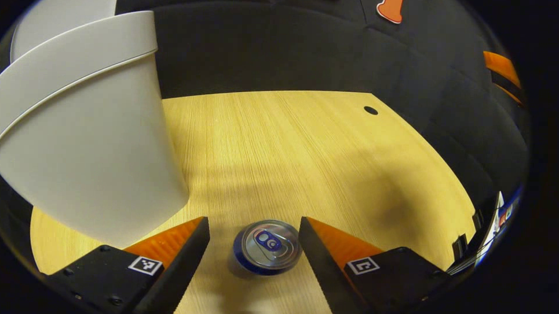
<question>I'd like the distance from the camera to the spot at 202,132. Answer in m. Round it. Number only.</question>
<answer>0.35</answer>
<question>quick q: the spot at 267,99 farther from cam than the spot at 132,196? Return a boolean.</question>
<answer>True</answer>
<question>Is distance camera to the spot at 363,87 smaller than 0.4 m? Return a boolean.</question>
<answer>False</answer>
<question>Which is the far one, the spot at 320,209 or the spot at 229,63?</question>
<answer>spot at 229,63</answer>
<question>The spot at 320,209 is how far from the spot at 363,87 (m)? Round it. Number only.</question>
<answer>0.55</answer>
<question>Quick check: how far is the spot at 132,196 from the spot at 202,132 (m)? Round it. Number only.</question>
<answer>0.23</answer>
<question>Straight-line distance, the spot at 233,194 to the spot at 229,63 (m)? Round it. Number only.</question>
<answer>0.35</answer>
